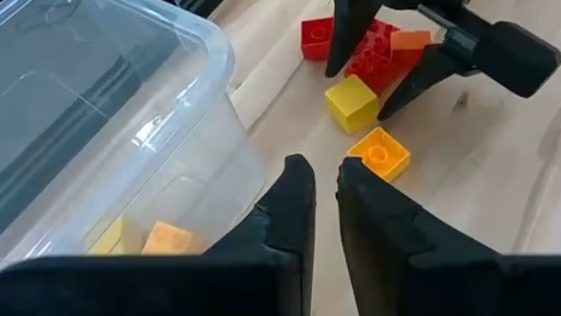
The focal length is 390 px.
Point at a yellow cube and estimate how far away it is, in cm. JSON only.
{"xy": [351, 97], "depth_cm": 30.5}
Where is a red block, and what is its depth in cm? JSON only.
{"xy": [316, 28], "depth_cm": 35.9}
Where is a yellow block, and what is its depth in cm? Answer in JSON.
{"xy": [386, 155], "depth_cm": 28.2}
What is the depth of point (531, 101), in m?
0.300
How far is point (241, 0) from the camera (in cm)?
43.8
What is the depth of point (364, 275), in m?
0.077
